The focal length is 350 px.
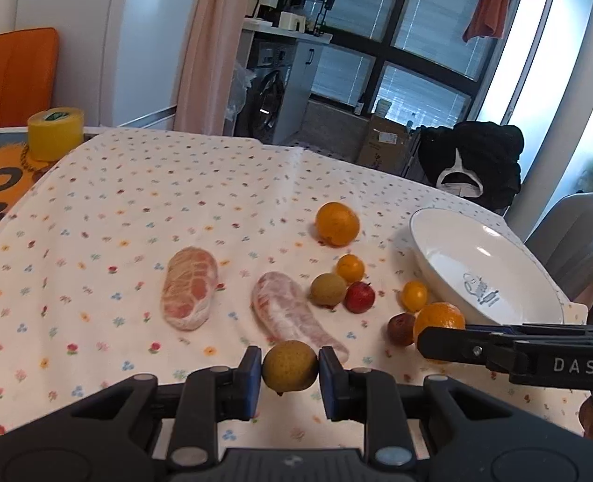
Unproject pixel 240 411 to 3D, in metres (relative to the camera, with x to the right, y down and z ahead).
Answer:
(-0.017, 0.051, 0.096)

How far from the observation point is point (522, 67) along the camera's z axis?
1508mm

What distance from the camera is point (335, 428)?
0.609 feet

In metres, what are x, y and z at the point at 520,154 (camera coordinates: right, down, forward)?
(0.922, -0.380, 1.196)

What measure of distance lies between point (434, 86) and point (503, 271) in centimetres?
262.0

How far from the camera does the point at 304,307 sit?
24.6 cm

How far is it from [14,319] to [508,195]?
4.567 feet

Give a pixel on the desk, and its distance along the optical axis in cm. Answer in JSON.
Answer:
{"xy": [109, 222], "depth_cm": 28.5}

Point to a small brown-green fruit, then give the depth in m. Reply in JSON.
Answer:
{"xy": [289, 365], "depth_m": 0.128}

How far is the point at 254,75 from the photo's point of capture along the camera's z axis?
1457mm

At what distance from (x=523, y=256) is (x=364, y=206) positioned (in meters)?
0.224

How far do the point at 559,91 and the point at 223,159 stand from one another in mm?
1435

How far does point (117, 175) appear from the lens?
35.1 cm

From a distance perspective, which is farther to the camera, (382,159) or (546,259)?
(382,159)

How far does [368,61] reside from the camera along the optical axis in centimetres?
254.8

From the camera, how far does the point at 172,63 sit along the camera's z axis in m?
0.973

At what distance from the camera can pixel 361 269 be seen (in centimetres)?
29.6

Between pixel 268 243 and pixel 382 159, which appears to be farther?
pixel 382 159

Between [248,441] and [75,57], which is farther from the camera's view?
[75,57]
